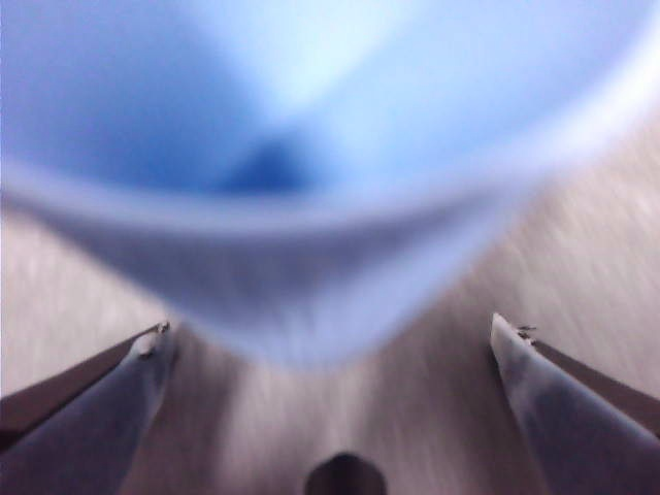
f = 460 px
Does the hand's line of travel pass the ribbed blue plastic cup at (294, 169) at a distance of 20 mm or less? Write 1 for yes and 0 for no.
0
How far does the hand have to reach forward to get level with the ribbed blue plastic cup at (294, 169)? (Unit: millimeters) Leave out the unit.
31
